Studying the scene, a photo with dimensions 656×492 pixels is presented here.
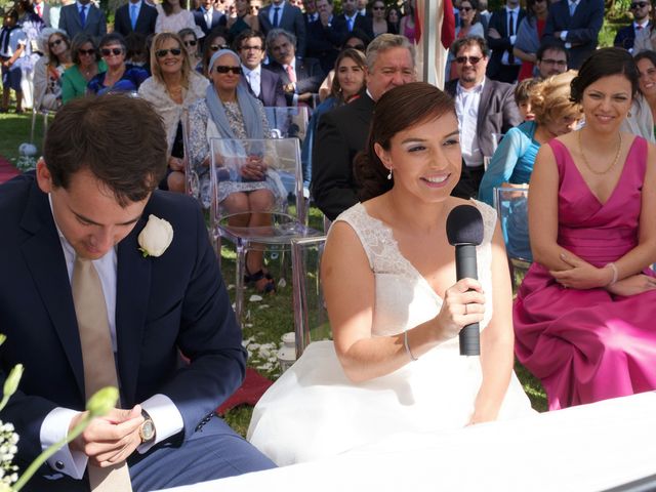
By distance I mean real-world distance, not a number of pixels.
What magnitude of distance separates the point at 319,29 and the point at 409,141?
1014 cm

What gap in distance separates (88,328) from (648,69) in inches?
225

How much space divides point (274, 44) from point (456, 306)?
829 centimetres

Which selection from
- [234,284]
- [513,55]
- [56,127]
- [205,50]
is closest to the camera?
[56,127]

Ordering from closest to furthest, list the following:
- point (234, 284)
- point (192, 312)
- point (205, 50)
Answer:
1. point (192, 312)
2. point (234, 284)
3. point (205, 50)

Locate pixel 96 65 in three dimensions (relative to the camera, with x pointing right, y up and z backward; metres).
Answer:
(-2.55, 2.00, -10.02)

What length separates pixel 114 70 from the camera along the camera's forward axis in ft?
28.7

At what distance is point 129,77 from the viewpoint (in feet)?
27.4

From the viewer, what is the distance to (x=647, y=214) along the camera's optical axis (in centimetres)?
382

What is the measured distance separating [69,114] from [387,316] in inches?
47.3

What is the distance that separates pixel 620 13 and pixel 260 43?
16.8m

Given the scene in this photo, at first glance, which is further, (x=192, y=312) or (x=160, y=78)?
(x=160, y=78)

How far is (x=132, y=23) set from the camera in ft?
40.0

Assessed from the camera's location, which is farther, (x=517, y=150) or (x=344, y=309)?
(x=517, y=150)

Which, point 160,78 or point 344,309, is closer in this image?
point 344,309

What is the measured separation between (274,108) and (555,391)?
4166 millimetres

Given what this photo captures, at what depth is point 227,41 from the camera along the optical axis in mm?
11367

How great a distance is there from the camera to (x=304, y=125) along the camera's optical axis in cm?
738

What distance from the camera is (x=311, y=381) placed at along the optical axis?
2717mm

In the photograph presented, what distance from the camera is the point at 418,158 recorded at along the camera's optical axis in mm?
2691

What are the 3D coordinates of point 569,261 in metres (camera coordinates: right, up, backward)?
(0.99, -0.07, -3.72)

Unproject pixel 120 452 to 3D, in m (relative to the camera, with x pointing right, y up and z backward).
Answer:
(-0.44, -0.44, -1.93)

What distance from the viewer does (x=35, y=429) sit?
1964 mm
